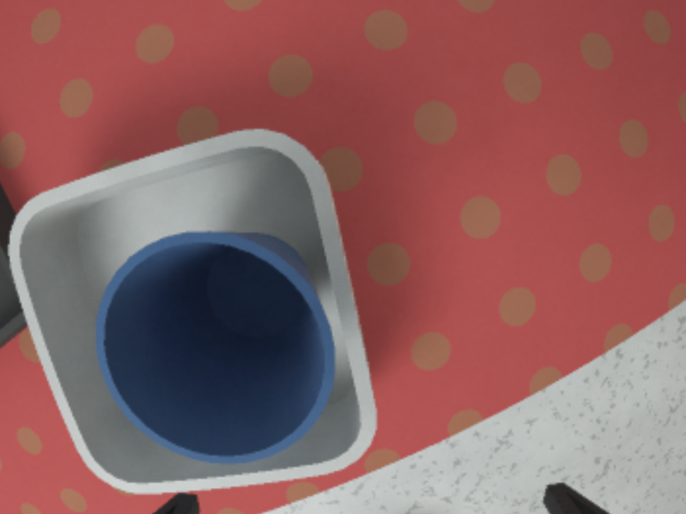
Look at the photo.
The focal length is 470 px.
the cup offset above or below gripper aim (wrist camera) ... up by 20 mm
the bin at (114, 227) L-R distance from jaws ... left by 117 mm
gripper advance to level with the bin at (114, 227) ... 101 mm
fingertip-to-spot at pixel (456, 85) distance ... 174 mm
